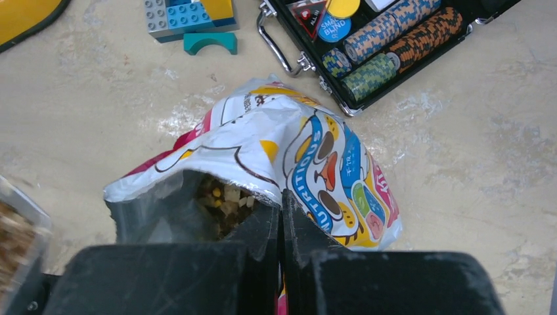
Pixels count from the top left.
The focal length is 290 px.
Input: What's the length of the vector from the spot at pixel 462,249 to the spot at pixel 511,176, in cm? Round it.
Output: 13 cm
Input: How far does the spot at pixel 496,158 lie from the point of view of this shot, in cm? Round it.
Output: 42 cm
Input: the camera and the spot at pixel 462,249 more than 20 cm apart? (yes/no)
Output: Yes
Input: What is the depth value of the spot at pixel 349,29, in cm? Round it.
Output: 41 cm
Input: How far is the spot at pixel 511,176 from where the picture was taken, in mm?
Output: 422 mm
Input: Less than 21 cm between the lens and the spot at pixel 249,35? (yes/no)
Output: No
